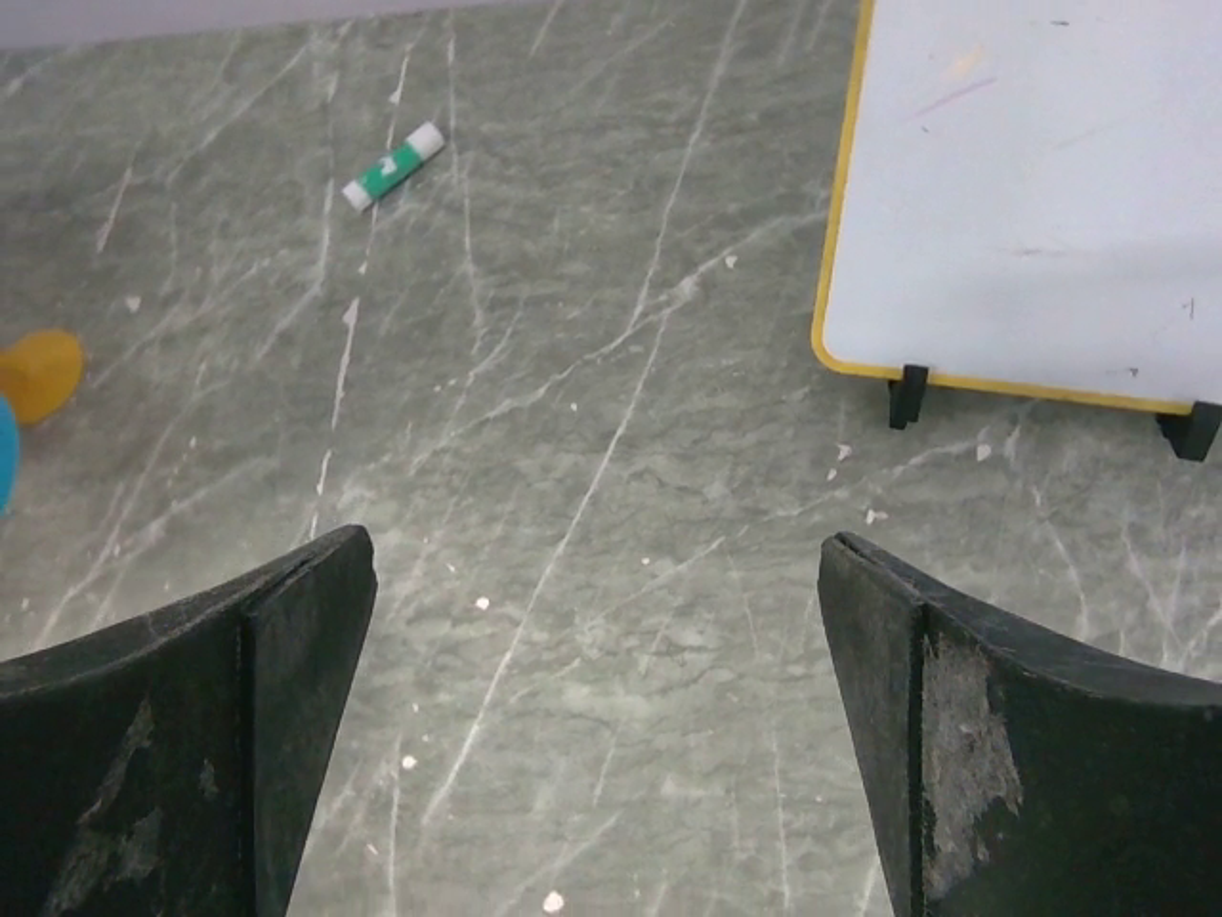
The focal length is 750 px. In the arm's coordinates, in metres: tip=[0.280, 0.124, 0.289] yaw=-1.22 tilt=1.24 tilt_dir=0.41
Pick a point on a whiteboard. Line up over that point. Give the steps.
Whiteboard: pixel (1032, 191)
Spot straight below the gripper: (700, 660)
Offset right in the picture ≈ 0.182 m
Offset up in the picture ≈ 0.223 m
Picture right, in the arm's axes = (cos(yaw), sin(yaw)) = (cos(-1.22), sin(-1.22)) = (0.344, -0.939)
Picture up, in the arm's axes = (-sin(yaw), cos(yaw)) = (0.939, 0.344)
Move = offset right × picture right + offset up × picture up = 0.182 × (0.344, -0.939) + 0.223 × (0.939, 0.344) = (0.272, -0.094) m
New position = tip + move = (0.280, 0.124) + (0.272, -0.094) = (0.552, 0.030) m
Length of the move = √(0.272² + (-0.094)²) = 0.288 m
Lined up before the move (within 0.02 m)? 0.288 ≥ 0.02, so no
